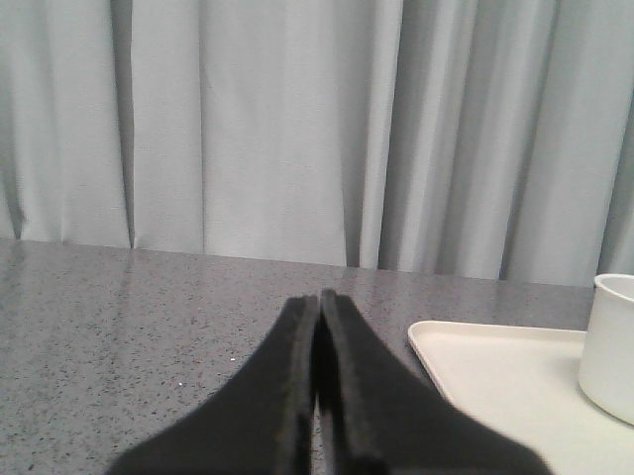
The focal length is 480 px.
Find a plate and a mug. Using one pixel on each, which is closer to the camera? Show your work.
Plate: pixel (495, 371), depth ≈ 39.0 cm
Mug: pixel (609, 341), depth ≈ 33.7 cm
Compare the depths: 33.7 < 39.0
Closer to the camera: mug
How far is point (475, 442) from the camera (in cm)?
6.1
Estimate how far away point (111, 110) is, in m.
0.586
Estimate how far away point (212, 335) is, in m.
0.409
